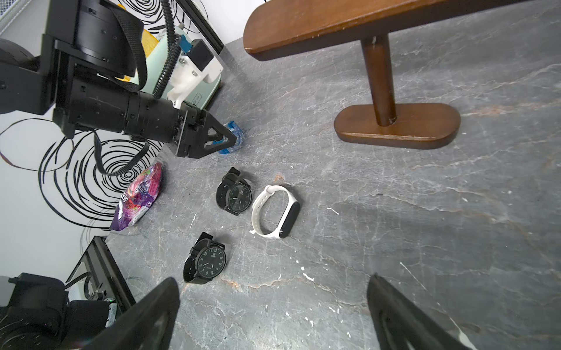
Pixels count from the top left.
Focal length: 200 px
Input: Can I get the width of the purple snack bag?
Output: 69 mm.
Input: For this image, determine the depth of the dark brown wooden stand located at [410, 125].
Output: 208 mm.
Input: For this image, determine the depth of the purple snack bag.
Output: 459 mm.
